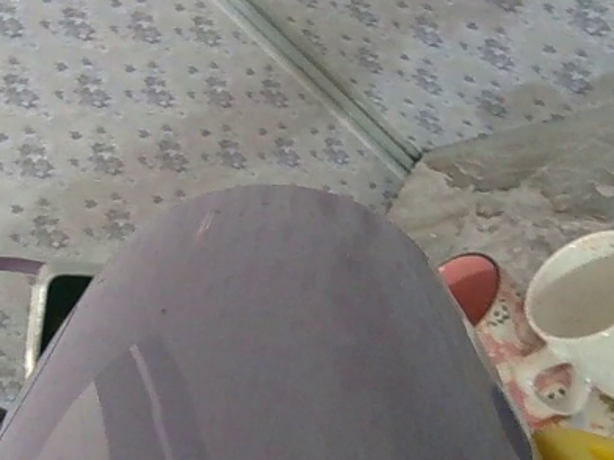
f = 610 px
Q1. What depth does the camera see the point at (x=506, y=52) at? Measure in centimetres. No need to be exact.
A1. 72 cm.

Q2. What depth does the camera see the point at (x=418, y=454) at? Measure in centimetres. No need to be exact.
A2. 7 cm.

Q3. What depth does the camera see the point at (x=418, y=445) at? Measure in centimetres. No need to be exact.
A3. 7 cm.

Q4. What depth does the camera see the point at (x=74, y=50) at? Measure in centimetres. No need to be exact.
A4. 74 cm.

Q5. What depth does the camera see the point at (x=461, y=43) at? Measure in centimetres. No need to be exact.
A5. 74 cm.

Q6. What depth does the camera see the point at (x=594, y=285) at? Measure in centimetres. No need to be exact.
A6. 45 cm.

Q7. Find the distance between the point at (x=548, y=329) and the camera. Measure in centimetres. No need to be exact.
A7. 43 cm.

